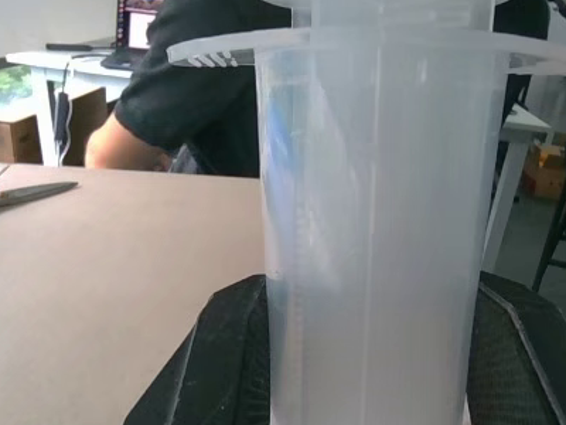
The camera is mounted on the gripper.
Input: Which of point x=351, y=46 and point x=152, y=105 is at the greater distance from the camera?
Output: Point x=152, y=105 is further away.
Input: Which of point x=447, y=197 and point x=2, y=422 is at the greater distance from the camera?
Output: Point x=2, y=422 is further away.
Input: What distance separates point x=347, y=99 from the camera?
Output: 80 mm, roughly.
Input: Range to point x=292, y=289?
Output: I'd estimate 89 mm.
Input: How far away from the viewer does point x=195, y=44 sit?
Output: 84 mm, roughly.
